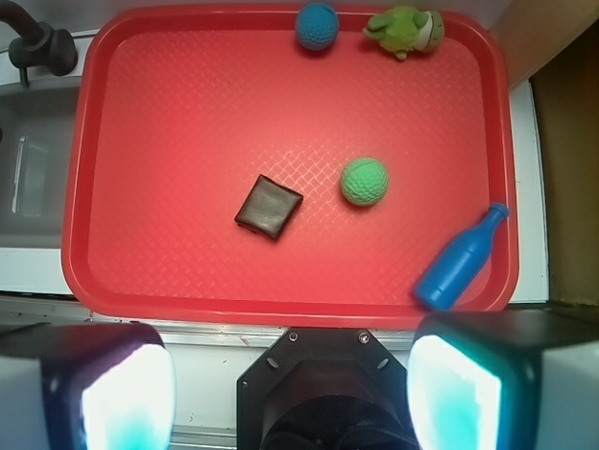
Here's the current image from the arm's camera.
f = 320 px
<question>At which pixel can you see the black block, and how far away, in meters?</question>
<answer>(268, 206), 0.282 metres</answer>
<question>Do you have the green ball in sight?</question>
<answer>Yes</answer>
<question>Point to a bottle, then give the depth in meters.</question>
<answer>(461, 261), 0.275 metres</answer>
